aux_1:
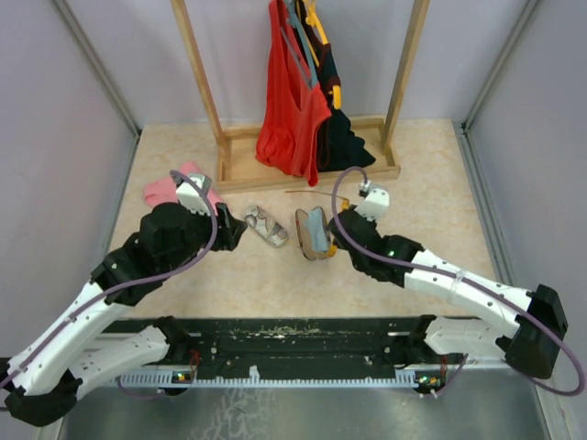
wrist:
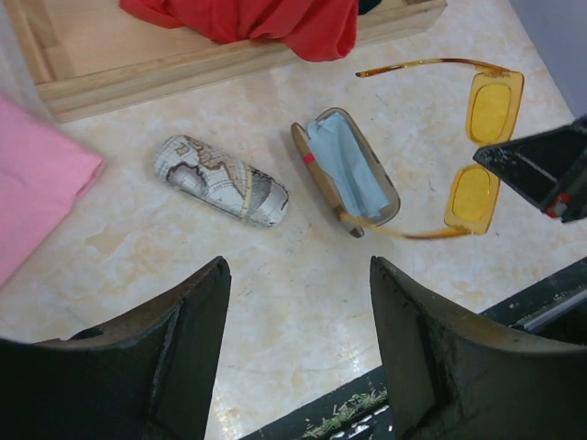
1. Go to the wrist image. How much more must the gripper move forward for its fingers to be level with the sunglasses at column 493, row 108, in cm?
about 19.1 cm
